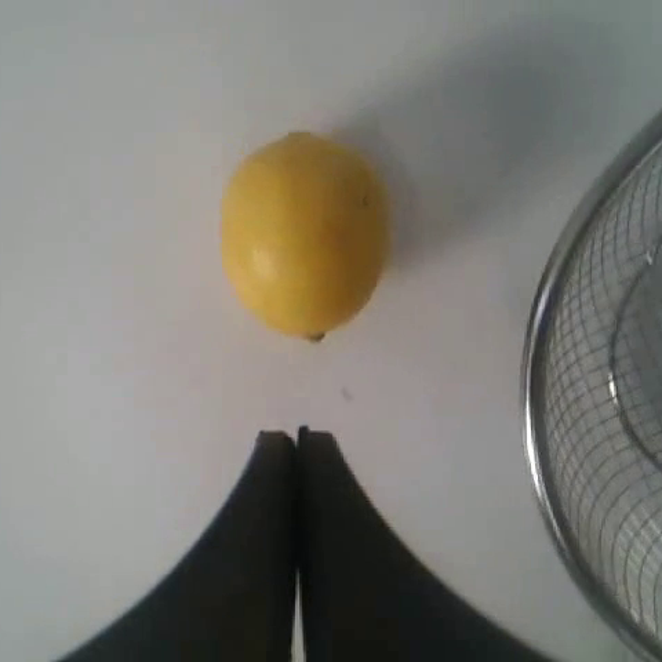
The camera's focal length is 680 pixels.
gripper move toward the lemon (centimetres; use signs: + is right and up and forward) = [0, 2, 10]
